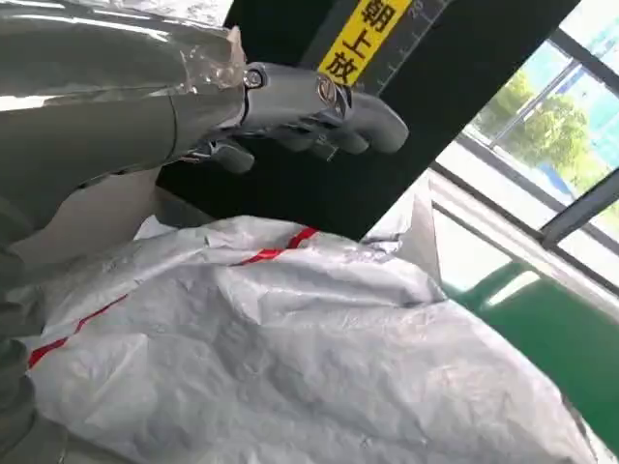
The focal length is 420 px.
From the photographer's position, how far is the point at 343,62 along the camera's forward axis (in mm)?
222

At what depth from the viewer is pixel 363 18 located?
209 mm

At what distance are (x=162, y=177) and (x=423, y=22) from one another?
0.186 m

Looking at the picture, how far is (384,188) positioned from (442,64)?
75 millimetres

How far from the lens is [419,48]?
0.212 meters

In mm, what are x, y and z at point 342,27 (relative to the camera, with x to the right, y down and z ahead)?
(17, -103, 212)

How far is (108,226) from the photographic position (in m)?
0.241

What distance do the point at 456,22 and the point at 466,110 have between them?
4.4 cm

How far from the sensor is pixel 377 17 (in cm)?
20.8

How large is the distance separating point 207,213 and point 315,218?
76 mm

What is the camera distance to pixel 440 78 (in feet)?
0.716

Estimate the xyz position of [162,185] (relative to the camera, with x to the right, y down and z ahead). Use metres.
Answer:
(-0.101, -0.032, 0.286)

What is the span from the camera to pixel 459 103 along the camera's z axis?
22.3 centimetres

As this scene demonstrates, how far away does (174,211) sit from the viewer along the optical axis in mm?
277
